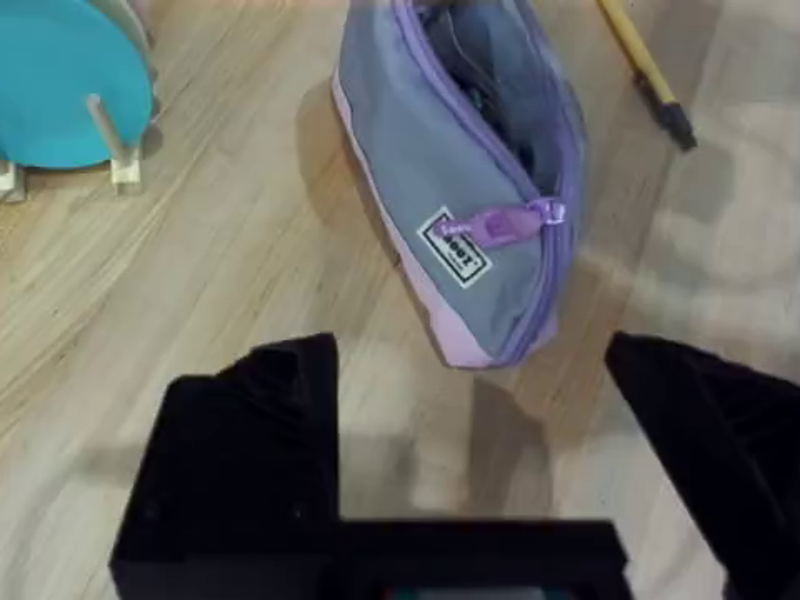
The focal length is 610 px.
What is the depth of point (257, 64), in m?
0.400
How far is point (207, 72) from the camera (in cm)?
39.4
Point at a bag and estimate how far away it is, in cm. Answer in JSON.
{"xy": [452, 92], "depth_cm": 28.3}
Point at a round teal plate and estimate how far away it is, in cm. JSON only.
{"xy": [15, 57], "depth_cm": 29.0}
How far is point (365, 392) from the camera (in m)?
0.335
